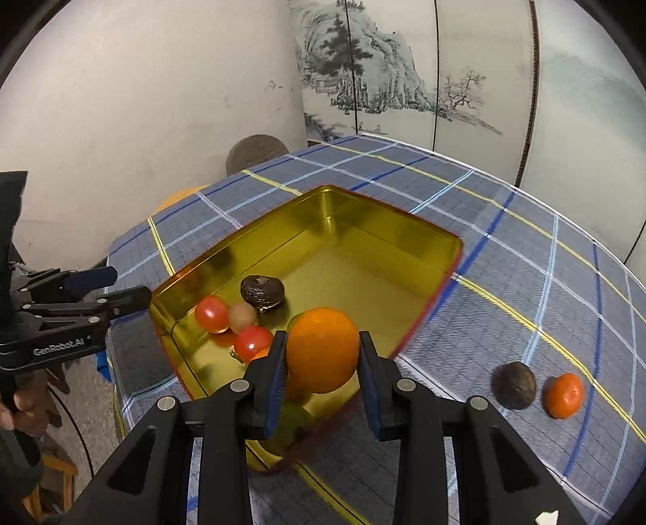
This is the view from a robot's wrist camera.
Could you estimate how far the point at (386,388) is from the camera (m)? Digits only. 0.076
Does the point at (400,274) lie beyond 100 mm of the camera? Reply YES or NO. YES
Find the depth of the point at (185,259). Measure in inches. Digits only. 11.2
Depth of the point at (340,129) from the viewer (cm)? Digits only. 134.5
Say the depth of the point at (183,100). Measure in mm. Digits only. 1029
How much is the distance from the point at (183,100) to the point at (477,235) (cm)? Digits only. 159.1
